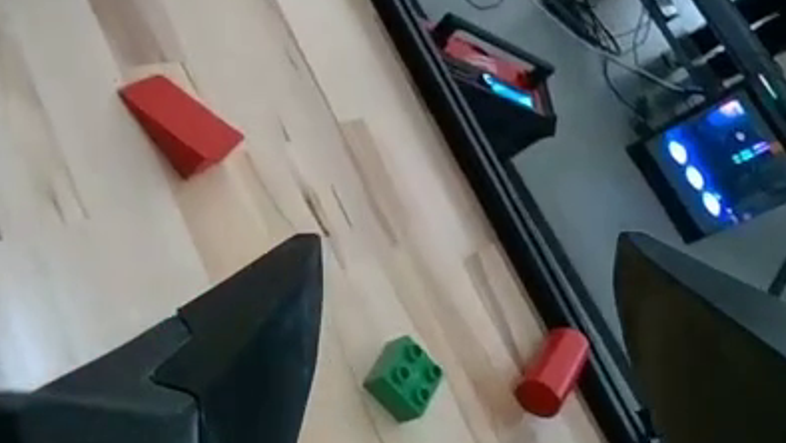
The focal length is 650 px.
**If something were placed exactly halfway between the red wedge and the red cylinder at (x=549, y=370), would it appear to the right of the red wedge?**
yes

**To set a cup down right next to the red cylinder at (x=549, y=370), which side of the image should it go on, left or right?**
right

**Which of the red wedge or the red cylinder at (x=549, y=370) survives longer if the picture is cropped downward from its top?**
the red cylinder

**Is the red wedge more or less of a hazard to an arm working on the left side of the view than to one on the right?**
more

